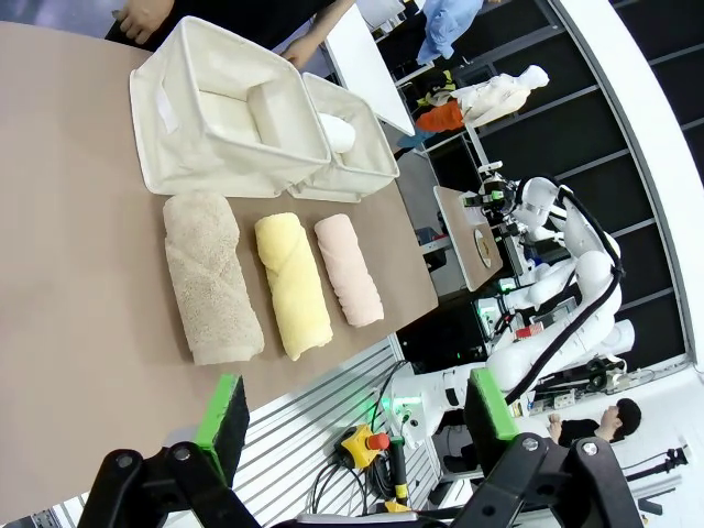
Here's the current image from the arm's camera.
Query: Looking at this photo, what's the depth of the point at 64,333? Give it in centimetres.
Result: around 32.9 cm
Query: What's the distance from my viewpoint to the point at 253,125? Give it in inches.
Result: around 27.5 in
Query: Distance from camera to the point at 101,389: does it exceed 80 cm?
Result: nope
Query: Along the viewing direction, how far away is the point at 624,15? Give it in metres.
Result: around 3.094 m
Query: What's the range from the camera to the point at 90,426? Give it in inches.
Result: around 12.6 in
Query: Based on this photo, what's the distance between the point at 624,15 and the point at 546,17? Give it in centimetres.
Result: around 98.8 cm
